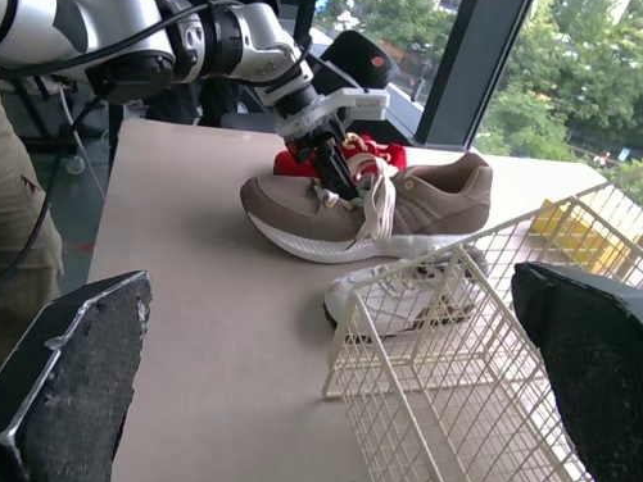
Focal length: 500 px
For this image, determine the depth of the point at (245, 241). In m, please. ~0.508 m
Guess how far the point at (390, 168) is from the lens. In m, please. ~0.521 m
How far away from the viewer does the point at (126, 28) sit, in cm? ~35.0 cm
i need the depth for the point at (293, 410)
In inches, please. ~14.3 in
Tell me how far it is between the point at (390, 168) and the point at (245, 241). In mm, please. ~168 mm
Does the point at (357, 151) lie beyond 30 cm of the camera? yes
